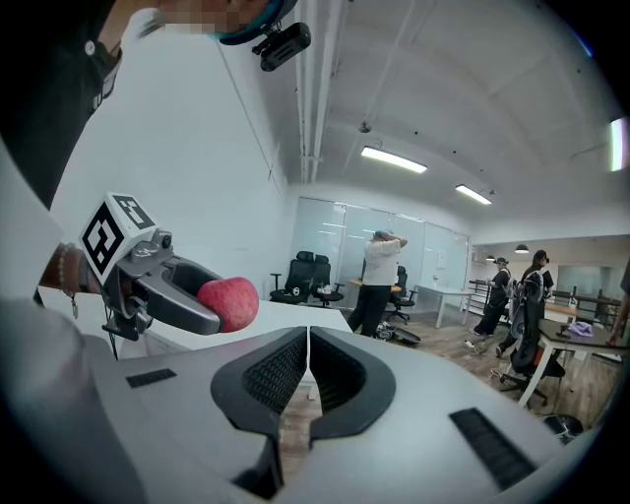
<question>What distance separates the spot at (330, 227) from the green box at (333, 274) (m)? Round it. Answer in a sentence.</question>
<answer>I can't answer that: there isn't a green box in the photo.</answer>
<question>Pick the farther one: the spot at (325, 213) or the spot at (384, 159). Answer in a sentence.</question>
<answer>Seen from the camera, of the spot at (325, 213) and the spot at (384, 159) the further one is the spot at (325, 213).</answer>
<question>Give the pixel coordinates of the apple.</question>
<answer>(229, 301)</answer>
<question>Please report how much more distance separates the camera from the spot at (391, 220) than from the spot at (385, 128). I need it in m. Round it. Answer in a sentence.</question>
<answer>Relative to the camera, the spot at (391, 220) is deeper than the spot at (385, 128) by 1.1 m.</answer>
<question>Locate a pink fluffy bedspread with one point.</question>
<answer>I can't answer that: there isn't a pink fluffy bedspread in the photo.</answer>
